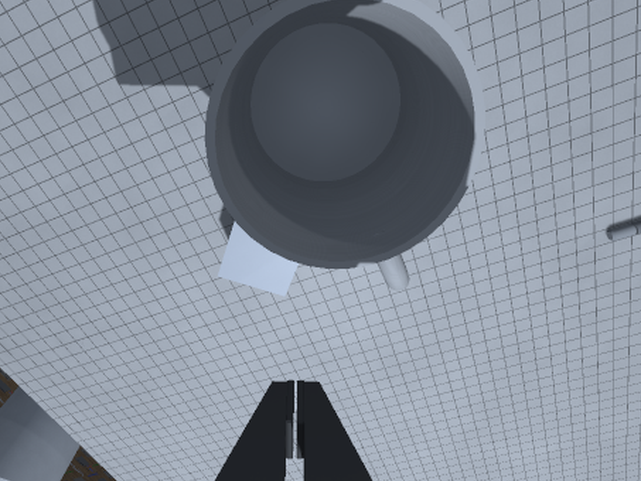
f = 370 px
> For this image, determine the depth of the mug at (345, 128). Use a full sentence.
The depth of the mug at (345, 128) is 7.7 inches.
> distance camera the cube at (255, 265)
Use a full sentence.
Judging by eye, the cube at (255, 265) is 7.5 inches from the camera.
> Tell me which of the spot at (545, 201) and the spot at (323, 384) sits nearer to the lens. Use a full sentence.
When the spot at (545, 201) and the spot at (323, 384) are compared by distance to the camera, the closer is the spot at (545, 201).
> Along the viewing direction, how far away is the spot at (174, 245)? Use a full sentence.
The estimated depth of the spot at (174, 245) from the camera is 8.9 inches.
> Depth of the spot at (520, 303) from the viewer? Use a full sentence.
In this image, the depth of the spot at (520, 303) is roughly 10.2 inches.
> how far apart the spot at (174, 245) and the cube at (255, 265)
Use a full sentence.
The actual distance between the spot at (174, 245) and the cube at (255, 265) is close to 2.7 inches.
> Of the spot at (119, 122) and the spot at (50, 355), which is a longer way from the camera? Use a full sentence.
Between the spot at (119, 122) and the spot at (50, 355), the more distant from the lens is the spot at (50, 355).
